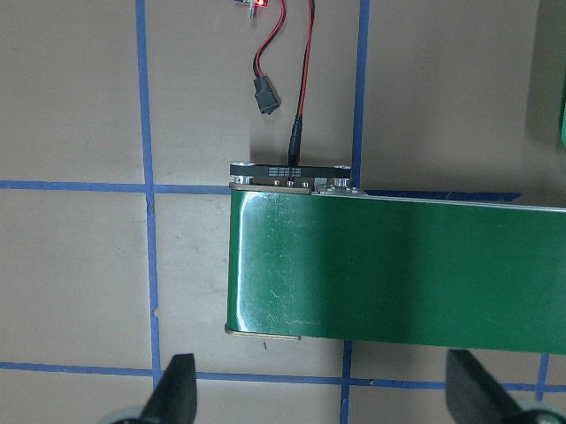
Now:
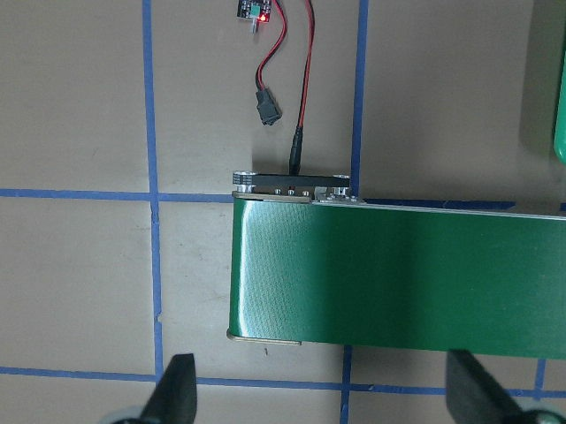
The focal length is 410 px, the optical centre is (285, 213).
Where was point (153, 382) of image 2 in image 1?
[150, 377]
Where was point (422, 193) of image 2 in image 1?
[425, 185]
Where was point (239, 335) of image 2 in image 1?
[237, 329]
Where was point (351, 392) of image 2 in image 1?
[351, 387]
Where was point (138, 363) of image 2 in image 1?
[135, 357]
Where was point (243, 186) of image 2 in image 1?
[241, 177]
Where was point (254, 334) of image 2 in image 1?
[252, 328]
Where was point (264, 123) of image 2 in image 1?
[263, 112]
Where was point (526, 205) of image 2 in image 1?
[532, 196]
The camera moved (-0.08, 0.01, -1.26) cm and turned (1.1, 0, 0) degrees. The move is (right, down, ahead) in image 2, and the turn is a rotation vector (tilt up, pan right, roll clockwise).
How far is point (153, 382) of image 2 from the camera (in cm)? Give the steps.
In image 1: (150, 377)
Lens distortion: small
Without the rotation = (150, 377) rotated by (-1.1, 0, 0) degrees = (149, 386)
Disparity in x = 149 - 153 = -4 px, too small to triangulate
Depth by eye ≈ 53.3 cm
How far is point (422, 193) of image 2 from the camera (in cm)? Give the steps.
In image 1: (425, 185)
Lens distortion: small
Without the rotation = (425, 185) rotated by (-1.1, 0, 0) degrees = (425, 193)
Disparity in x = 425 - 422 = 3 px, too small to triangulate
Depth by eye ≈ 47.7 cm
